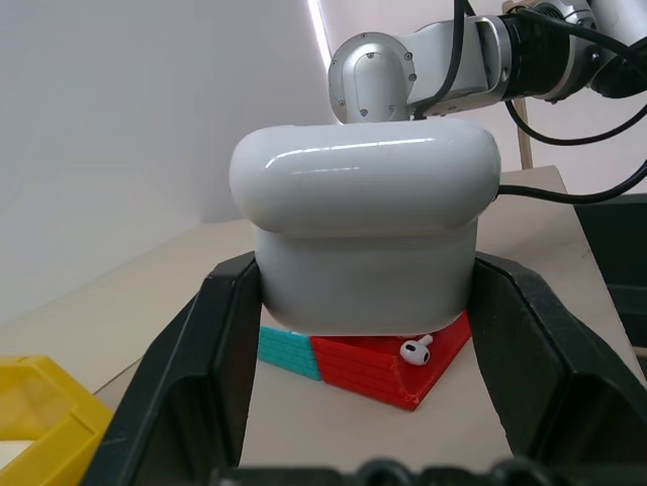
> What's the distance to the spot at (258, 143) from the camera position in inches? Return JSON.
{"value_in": 3.0}
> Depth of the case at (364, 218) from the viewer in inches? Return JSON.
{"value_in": 3.0}
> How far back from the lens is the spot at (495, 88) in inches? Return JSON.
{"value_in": 10.6}
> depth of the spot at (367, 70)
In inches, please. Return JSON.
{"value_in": 9.8}
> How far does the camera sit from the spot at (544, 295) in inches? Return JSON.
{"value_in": 2.8}
